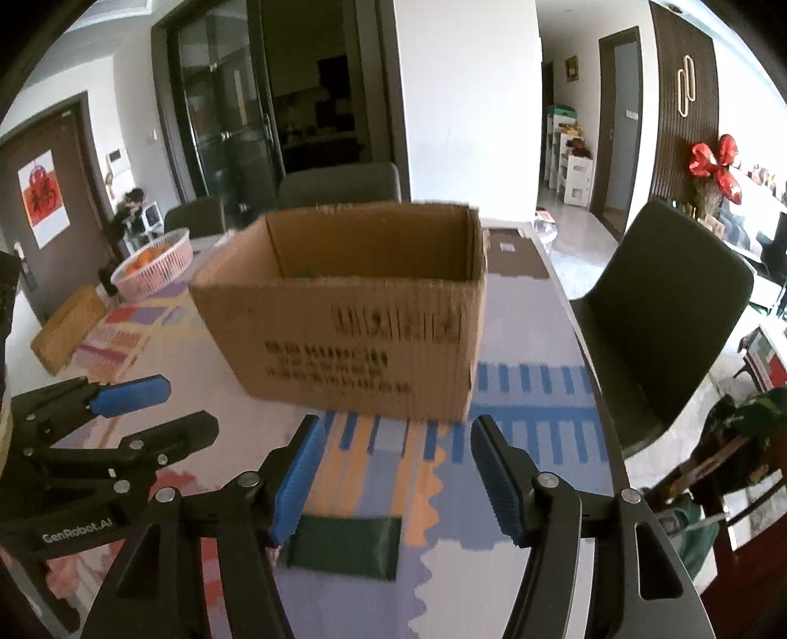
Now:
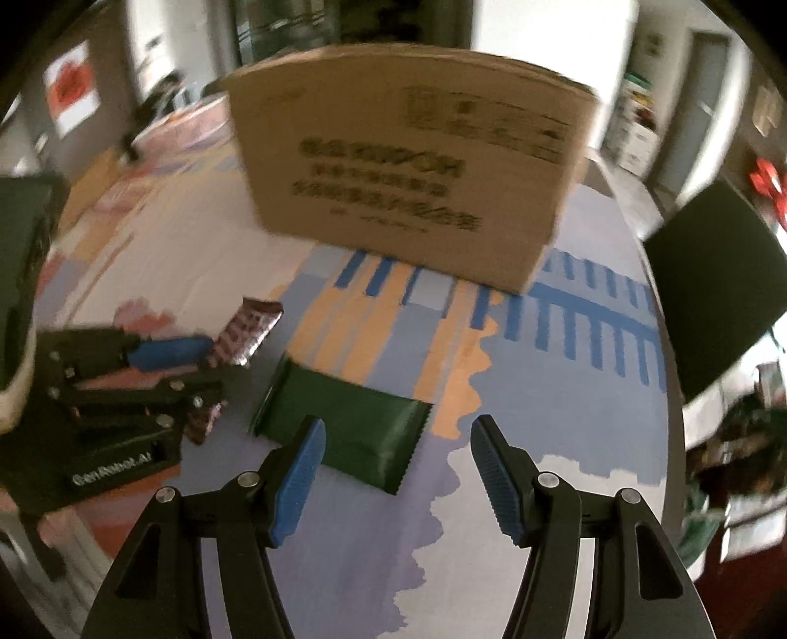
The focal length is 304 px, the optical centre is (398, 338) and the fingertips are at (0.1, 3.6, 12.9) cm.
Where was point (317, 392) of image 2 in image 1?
[321, 529]
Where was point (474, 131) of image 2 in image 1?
[389, 331]
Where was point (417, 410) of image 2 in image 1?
[394, 524]
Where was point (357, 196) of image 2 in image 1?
[318, 378]
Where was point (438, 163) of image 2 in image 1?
[370, 354]
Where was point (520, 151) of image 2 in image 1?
[426, 339]
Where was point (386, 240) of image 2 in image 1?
[348, 401]
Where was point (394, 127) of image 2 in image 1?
[330, 334]
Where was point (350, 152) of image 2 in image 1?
[303, 350]
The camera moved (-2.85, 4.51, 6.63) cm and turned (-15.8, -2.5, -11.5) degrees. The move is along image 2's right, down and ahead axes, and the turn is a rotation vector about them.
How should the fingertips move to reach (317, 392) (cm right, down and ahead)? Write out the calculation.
In image 1: (321, 529)
Lens distortion: too large to triangulate
Estimated depth ~ 16.1 cm
Right of the camera ~ -4.4 cm
Down from the camera ~ 3.0 cm
From the fingertips = (right, down, depth) - fingertips = (-4.4, 3.0, 16.1) - (0.1, 3.6, 12.9) = (-4.5, -0.6, 3.2) cm
Between the fingers? no
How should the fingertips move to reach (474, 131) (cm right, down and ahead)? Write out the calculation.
In image 1: (389, 331)
Lens distortion: too large to triangulate
Estimated depth ~ 12.0 cm
Right of the camera ~ 3.8 cm
Down from the camera ~ -10.1 cm
From the fingertips = (right, down, depth) - fingertips = (3.8, -10.1, 12.0) - (0.1, 3.6, 12.9) = (3.7, -13.7, -0.9) cm
Between the fingers? no
